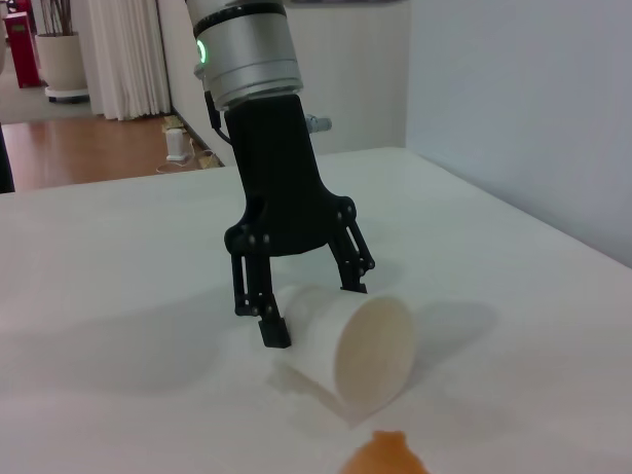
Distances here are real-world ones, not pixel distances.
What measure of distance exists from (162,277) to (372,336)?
0.225 metres

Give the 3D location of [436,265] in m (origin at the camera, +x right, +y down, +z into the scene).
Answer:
(0.104, 0.025, 0.537)

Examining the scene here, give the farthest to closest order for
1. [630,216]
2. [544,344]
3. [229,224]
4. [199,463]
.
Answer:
[229,224] > [630,216] > [544,344] > [199,463]

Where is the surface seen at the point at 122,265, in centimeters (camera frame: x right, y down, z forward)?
(-16.4, 2.4, 53.5)

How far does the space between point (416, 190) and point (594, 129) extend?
0.679 ft

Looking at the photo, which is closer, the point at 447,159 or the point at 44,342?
the point at 44,342

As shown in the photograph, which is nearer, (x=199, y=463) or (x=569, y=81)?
(x=199, y=463)

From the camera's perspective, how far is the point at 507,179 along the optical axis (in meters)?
0.661

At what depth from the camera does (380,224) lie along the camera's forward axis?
2.019ft

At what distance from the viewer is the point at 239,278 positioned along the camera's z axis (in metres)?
0.352

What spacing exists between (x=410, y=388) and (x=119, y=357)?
0.191 meters

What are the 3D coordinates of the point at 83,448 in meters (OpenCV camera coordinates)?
(-0.125, 0.114, 0.341)

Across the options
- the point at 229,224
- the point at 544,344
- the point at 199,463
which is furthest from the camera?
the point at 229,224

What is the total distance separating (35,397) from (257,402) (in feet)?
0.436

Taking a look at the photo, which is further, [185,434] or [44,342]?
[44,342]

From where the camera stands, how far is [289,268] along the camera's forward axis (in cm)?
53.1

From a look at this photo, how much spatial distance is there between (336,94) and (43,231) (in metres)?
0.792

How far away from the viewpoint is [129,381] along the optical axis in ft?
1.290

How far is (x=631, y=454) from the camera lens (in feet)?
1.105

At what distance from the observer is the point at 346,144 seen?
126.4 centimetres

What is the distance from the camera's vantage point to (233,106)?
1.083ft

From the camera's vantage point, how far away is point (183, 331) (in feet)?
1.453

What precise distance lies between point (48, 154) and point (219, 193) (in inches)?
79.29
